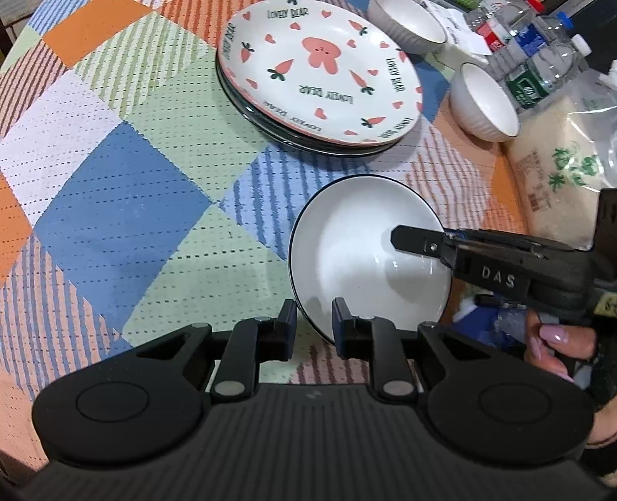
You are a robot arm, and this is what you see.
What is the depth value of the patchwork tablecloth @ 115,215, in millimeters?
The patchwork tablecloth @ 115,215 sits about 184 millimeters away.
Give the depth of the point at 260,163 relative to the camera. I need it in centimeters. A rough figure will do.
23 centimeters, roughly.
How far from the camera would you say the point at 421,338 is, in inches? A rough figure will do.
The camera is 3 inches from the point at 421,338.
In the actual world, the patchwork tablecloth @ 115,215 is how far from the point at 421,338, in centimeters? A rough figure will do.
Around 22 centimeters.
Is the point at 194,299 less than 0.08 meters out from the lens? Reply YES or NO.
NO
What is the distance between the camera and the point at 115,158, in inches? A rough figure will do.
8 inches.
